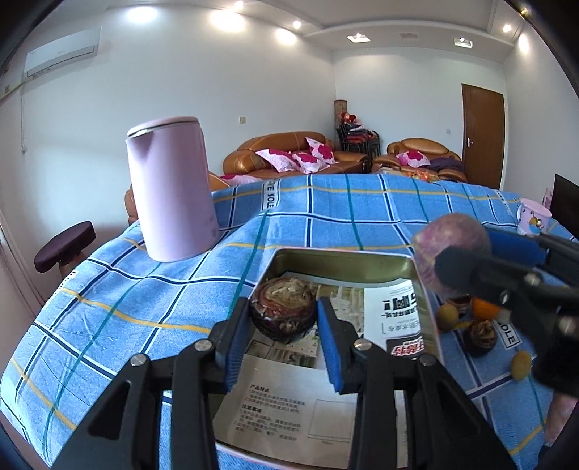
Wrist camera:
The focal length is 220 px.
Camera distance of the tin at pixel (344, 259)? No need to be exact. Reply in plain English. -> The photo places the tin at pixel (344, 259) at a depth of 9 inches.
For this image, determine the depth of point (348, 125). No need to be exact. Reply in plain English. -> Point (348, 125) lies at roughly 136 inches from the camera.
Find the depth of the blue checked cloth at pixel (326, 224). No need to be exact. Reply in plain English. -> The distance from the camera to the blue checked cloth at pixel (326, 224) is 14 inches.
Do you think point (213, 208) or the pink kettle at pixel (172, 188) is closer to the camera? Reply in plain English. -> Looking at point (213, 208) and the pink kettle at pixel (172, 188), the camera sits closer to the pink kettle at pixel (172, 188).
